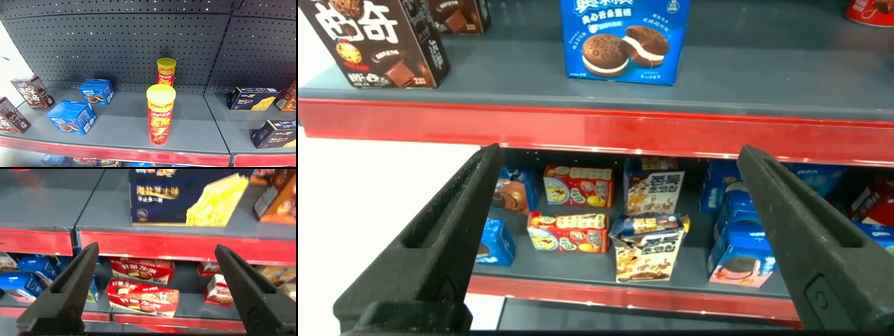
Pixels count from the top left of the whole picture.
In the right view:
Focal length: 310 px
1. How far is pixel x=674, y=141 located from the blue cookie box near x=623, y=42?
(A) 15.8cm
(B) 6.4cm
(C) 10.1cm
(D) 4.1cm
C
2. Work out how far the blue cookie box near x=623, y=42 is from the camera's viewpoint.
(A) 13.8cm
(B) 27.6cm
B
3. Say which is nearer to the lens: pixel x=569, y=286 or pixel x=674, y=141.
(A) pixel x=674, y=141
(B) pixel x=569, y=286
A
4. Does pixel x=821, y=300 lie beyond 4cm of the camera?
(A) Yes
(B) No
A
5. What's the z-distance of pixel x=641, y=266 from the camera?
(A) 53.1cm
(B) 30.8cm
A
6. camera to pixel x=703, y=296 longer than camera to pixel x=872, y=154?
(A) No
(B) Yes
B
